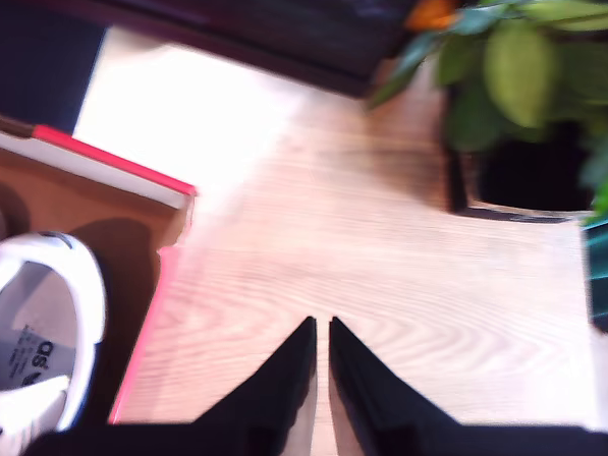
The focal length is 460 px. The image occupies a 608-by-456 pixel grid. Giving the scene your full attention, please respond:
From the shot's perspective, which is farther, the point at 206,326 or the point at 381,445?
the point at 206,326

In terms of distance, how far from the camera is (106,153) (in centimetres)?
24.7

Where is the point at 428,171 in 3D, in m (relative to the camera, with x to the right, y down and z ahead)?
(0.112, -0.051, 0.414)

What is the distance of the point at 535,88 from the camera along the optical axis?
0.996 feet

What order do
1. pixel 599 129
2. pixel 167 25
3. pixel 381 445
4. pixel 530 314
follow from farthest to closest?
pixel 530 314 > pixel 599 129 > pixel 167 25 > pixel 381 445

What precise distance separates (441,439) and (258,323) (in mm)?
305

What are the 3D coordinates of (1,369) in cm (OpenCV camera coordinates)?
(-17.9, 8.4, 27.9)

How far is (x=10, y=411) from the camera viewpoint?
9.24 inches

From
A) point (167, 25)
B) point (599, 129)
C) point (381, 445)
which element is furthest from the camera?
point (599, 129)

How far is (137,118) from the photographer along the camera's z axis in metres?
0.367

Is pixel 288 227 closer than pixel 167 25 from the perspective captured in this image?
No

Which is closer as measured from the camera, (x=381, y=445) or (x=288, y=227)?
(x=381, y=445)

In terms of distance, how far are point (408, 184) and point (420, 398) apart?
1.102ft

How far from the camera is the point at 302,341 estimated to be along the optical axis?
0.112m

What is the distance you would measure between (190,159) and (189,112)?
4.0 cm

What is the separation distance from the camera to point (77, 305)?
254 millimetres

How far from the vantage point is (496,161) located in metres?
0.396

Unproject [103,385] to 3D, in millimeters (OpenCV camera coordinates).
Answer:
(-136, 107, 318)

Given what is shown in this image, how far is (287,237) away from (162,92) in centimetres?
15.4

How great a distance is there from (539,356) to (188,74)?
14.96 inches

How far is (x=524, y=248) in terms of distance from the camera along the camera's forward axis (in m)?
0.418

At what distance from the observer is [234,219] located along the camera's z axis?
1.201ft

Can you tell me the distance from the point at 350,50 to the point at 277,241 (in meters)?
0.166
